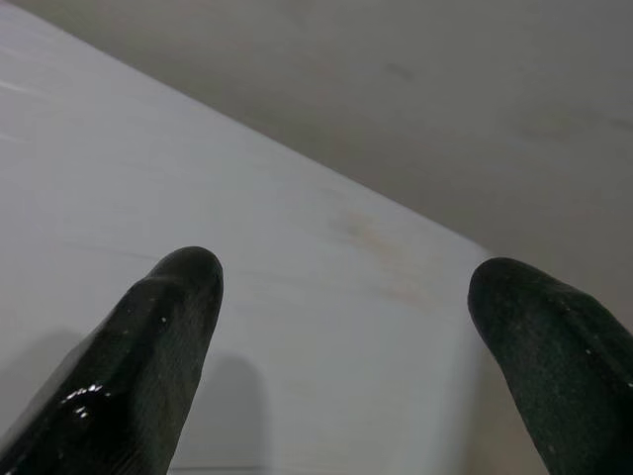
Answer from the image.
Does the spot at pixel x=147, y=345 or the spot at pixel x=505, y=296 sit farther from the camera? Answer in a sentence.
In terms of distance to the camera, between the spot at pixel x=147, y=345 and the spot at pixel x=505, y=296 the larger belongs to the spot at pixel x=505, y=296.
Tell me the distance from the viewpoint to the spot at pixel x=198, y=252. Answer in a sentence.
The estimated depth of the spot at pixel x=198, y=252 from the camera is 0.093 m.
distance camera the spot at pixel x=540, y=312
Answer in a sentence.
The depth at the spot at pixel x=540, y=312 is 0.076 m.
